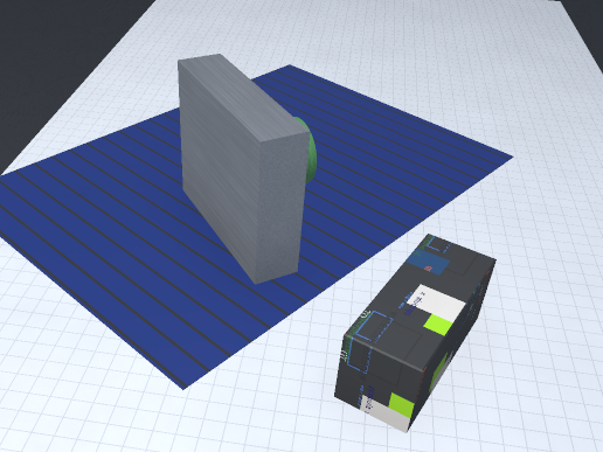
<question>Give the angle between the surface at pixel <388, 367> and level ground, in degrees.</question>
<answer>Around 90 degrees</answer>
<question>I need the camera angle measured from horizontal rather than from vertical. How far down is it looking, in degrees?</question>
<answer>Around 35 degrees</answer>
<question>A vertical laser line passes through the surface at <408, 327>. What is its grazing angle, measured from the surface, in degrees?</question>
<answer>Around 90 degrees</answer>
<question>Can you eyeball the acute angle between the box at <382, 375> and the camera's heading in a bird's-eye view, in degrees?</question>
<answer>Around 28 degrees</answer>
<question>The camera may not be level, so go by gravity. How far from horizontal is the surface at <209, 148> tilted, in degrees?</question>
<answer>Around 90 degrees</answer>
